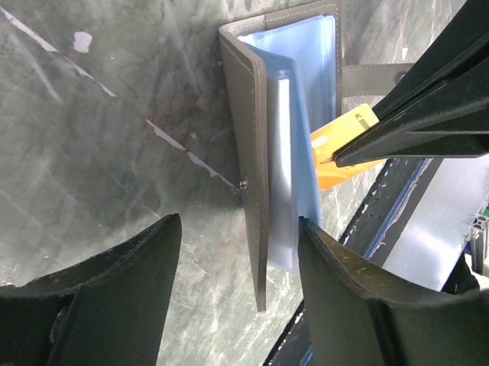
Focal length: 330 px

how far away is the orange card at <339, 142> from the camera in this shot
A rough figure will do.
About 17 cm.
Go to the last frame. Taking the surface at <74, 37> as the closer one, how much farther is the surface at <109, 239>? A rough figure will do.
About 4 cm.
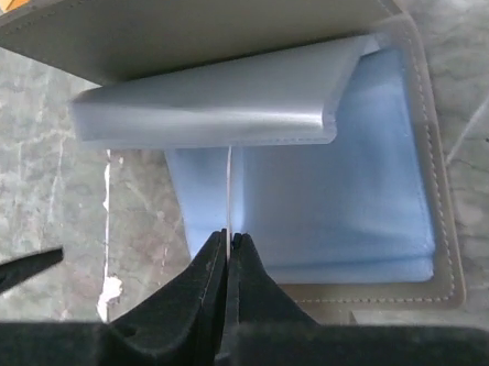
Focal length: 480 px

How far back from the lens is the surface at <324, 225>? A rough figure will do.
About 16 cm.
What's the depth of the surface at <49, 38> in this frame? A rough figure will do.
About 13 cm.
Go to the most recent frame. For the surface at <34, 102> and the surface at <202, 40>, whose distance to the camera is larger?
The surface at <34, 102>.
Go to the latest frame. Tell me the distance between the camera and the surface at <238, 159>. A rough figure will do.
About 17 cm.
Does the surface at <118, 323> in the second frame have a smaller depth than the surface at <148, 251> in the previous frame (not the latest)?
Yes.
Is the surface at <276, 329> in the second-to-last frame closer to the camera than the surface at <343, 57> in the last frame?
No.
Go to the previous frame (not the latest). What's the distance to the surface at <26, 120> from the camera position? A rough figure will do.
About 11 cm.
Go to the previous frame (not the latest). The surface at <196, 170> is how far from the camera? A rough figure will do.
About 17 cm.
